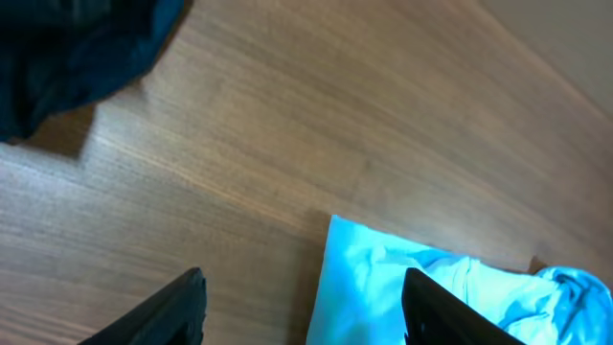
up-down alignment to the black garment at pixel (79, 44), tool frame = 0.059 meters up
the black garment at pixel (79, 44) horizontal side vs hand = left
